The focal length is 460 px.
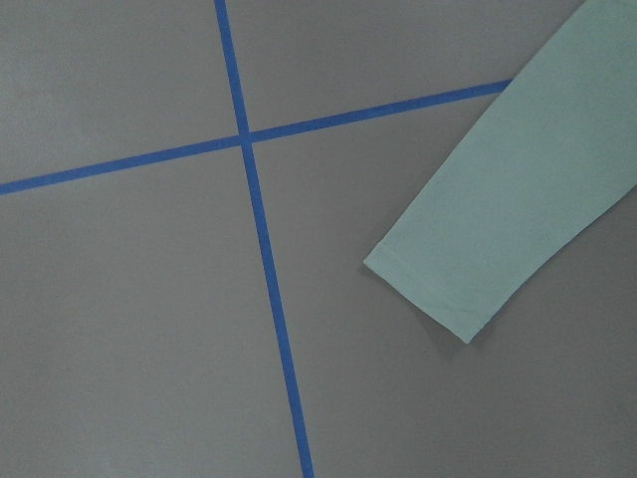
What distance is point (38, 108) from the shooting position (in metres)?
0.44

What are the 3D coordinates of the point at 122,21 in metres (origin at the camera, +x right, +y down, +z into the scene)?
(-0.186, -0.209, 0.437)

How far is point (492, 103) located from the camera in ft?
1.39

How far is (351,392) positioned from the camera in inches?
16.33

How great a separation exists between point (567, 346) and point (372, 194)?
219mm

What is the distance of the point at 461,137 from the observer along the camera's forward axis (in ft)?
1.39

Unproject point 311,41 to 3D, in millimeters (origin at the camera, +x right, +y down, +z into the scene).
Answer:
(-7, -187, 431)

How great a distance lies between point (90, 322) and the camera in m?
0.42

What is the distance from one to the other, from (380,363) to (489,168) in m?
0.20

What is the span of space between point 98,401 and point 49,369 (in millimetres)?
54

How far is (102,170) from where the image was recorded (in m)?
0.43

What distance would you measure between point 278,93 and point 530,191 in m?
0.25

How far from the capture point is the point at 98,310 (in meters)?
0.42

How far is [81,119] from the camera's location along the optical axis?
43.4 centimetres

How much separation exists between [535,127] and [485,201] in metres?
0.08

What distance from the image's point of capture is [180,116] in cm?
43.2

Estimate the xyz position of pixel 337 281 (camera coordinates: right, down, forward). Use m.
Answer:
(0.017, 0.036, 0.420)

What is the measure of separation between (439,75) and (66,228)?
0.37 meters
